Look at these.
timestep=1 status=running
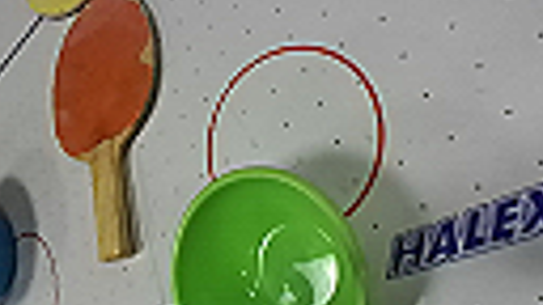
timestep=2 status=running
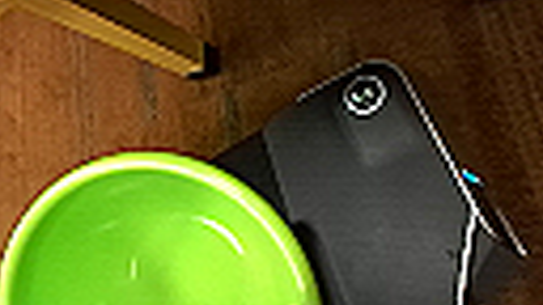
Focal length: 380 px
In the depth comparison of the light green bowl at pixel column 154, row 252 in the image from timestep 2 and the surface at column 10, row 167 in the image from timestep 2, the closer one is the light green bowl at pixel column 154, row 252 in the image from timestep 2.
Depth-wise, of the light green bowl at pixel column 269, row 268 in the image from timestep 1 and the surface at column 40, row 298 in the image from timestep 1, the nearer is the light green bowl at pixel column 269, row 268 in the image from timestep 1.
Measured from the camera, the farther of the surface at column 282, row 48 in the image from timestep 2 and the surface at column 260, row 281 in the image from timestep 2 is the surface at column 282, row 48 in the image from timestep 2.
